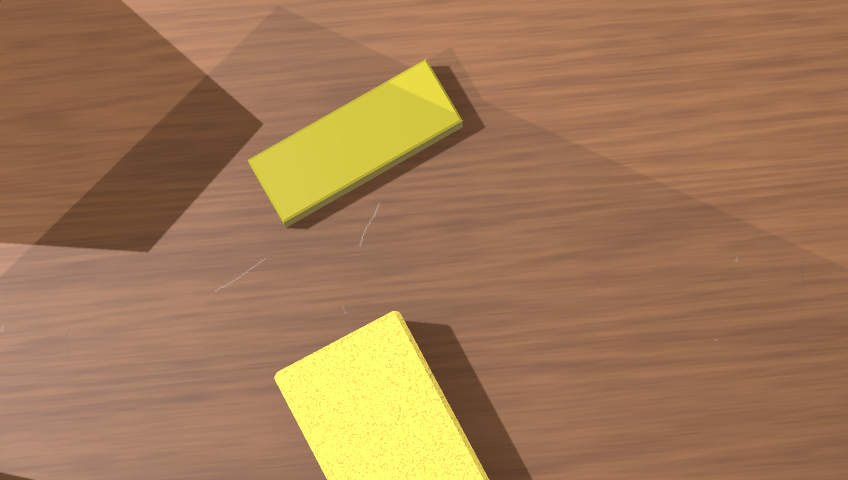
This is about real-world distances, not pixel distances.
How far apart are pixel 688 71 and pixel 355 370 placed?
0.624 feet

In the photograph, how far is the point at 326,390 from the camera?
3.264 ft

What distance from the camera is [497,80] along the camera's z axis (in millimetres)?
1047

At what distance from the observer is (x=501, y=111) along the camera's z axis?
3.429 ft

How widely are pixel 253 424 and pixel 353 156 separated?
117 mm

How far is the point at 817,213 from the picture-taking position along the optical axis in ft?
3.407

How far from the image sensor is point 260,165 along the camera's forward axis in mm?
1026

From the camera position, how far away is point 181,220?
40.92 inches

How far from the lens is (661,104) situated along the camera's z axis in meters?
1.045

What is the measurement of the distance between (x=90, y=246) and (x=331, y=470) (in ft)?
0.467

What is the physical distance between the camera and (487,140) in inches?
41.08

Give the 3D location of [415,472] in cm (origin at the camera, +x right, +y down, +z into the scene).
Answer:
(-0.3, 9.1, 99.0)

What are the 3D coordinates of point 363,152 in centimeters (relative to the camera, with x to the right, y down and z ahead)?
(-2.5, -3.6, 102.7)
